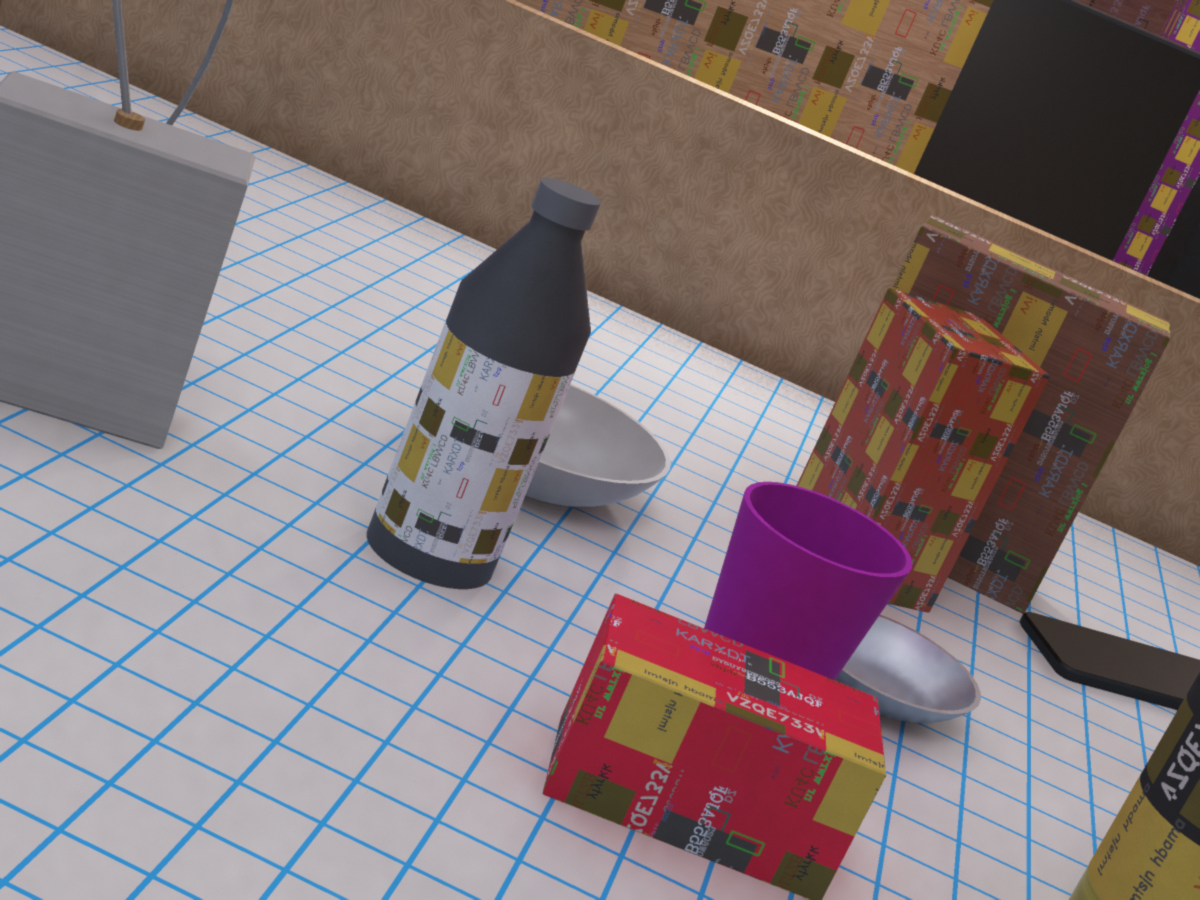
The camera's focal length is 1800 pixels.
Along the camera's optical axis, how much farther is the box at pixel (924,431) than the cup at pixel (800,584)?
8.0 inches
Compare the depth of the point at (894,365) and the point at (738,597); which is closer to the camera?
the point at (738,597)
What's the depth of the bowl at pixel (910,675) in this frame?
38.5 inches
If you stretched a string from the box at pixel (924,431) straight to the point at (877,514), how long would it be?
2.2 inches
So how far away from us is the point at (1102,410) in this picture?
43.4 inches
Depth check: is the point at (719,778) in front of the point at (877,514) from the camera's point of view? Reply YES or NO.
YES
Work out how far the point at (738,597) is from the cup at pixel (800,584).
1.4 inches
